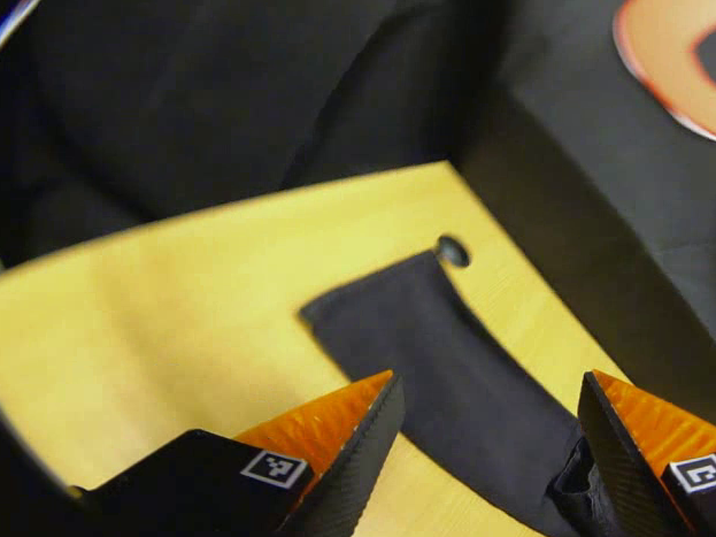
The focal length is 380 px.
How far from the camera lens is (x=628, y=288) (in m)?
0.442

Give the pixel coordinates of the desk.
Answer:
(151, 308)

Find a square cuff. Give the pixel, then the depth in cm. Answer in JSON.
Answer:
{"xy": [380, 291], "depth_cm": 40.3}

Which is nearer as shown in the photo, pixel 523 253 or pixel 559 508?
pixel 559 508

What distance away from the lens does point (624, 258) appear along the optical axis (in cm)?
42.6

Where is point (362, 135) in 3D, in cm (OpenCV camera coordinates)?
(-0.5, -27.3, 64.2)

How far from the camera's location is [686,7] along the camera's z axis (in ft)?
0.715

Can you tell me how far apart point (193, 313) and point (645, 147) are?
0.559 m

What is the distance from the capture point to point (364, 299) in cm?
38.8

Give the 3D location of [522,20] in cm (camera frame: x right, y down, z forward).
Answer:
(19.9, -41.3, 38.2)

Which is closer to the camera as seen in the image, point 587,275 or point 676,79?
point 676,79

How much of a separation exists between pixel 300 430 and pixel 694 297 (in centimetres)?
54.9

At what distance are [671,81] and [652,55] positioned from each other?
0.050 metres

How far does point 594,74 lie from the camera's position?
1.157ft

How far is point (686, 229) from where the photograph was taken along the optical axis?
1.114ft

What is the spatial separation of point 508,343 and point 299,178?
0.547 meters

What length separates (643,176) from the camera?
1.182 feet

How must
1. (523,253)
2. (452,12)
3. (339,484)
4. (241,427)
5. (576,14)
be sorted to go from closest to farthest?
(339,484) < (241,427) < (576,14) < (452,12) < (523,253)

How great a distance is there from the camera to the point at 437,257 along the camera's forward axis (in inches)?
19.25
